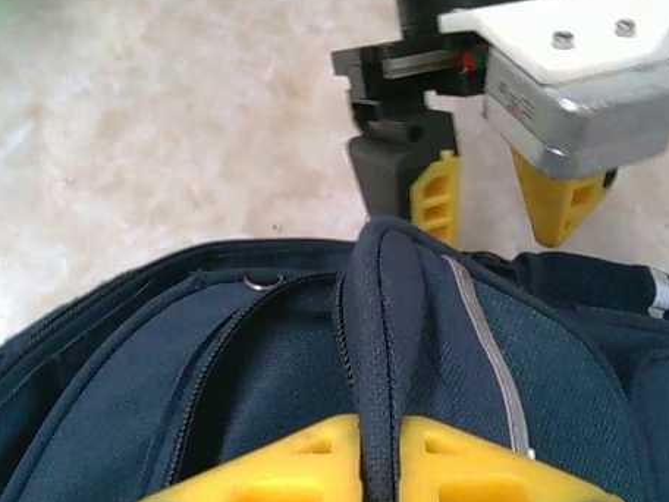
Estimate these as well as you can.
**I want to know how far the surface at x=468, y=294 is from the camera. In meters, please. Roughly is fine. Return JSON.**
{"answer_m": 0.13}

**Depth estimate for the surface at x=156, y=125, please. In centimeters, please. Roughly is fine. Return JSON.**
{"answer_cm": 33}

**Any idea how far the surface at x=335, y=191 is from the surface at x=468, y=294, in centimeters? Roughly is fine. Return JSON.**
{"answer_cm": 21}

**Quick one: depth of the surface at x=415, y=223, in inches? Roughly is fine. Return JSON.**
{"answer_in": 8}

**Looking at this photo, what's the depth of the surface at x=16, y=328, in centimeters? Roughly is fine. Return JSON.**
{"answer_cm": 25}

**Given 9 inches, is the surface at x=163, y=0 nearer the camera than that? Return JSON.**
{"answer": false}

